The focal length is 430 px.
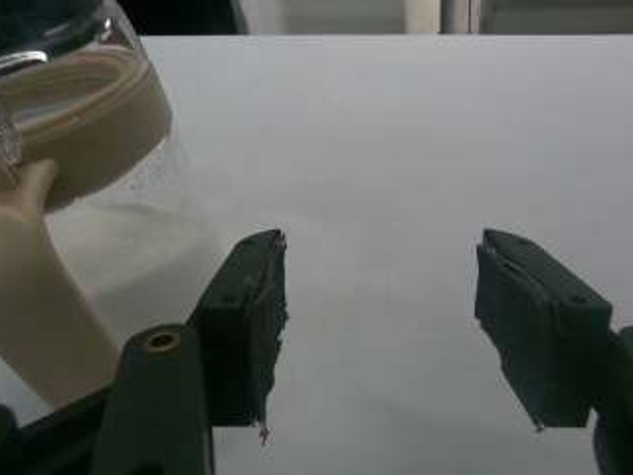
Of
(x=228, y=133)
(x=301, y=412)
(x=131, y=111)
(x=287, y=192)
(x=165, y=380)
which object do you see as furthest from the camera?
(x=228, y=133)

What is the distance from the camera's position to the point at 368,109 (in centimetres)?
29.6

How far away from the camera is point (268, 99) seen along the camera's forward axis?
335mm

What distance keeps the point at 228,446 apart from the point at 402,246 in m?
0.10

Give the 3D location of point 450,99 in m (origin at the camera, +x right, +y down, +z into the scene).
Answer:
(0.092, -0.095, 0.291)

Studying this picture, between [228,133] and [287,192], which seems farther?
[228,133]

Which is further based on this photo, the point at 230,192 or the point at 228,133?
the point at 228,133

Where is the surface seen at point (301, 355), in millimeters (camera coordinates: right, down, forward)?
(-5, 42, 154)

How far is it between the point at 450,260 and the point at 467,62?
23.1 cm

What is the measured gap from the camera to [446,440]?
12.7cm

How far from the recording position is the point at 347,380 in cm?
14.4

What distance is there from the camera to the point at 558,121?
0.25m

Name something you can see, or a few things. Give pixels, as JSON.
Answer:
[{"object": "jar", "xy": [48, 198]}]

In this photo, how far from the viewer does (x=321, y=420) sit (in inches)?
5.37

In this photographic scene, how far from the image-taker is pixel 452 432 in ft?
0.42

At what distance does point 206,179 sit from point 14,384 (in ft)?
0.45

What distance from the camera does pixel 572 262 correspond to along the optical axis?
165 millimetres

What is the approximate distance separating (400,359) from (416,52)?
0.31 meters
